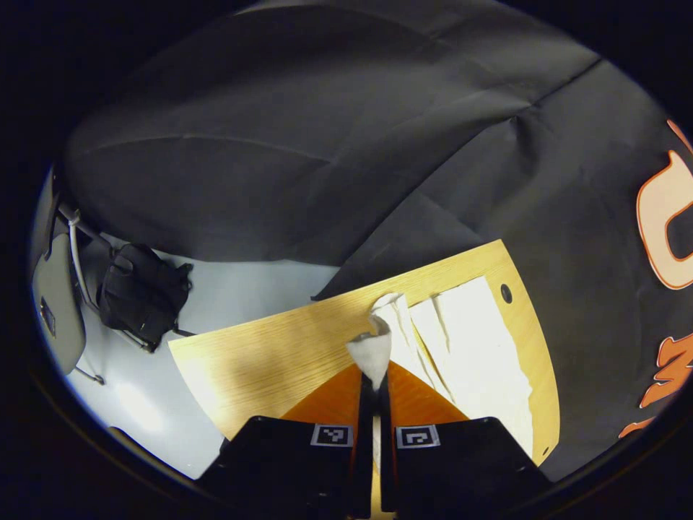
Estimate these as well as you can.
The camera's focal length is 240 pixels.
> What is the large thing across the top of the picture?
a black sheet of material
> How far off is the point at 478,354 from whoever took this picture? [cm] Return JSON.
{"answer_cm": 28.4}
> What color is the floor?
light grey
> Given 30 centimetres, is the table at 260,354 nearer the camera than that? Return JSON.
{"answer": true}
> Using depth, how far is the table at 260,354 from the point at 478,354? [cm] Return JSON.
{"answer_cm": 30.4}
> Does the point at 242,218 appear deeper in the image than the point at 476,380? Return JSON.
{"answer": true}
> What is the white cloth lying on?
a wooden tabletop
